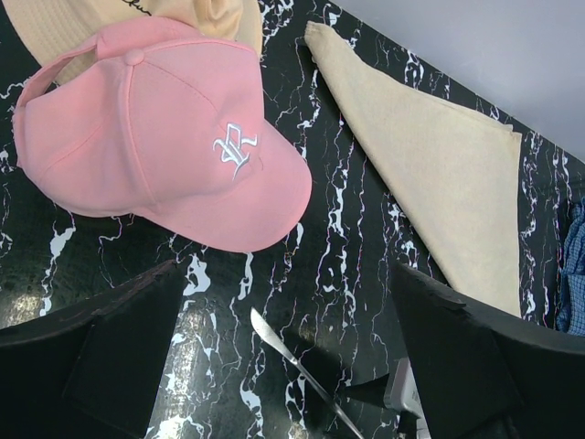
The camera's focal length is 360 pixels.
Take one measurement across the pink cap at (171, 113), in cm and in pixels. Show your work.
Physical size ~ 16.8 cm
Edge pixels: (146, 217), (193, 28)
Size in the image = sqrt((193 - 146)**2 + (217 - 28)**2) = 195 px
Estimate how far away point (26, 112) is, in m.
0.27
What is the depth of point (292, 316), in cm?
40.9
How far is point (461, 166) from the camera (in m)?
0.59
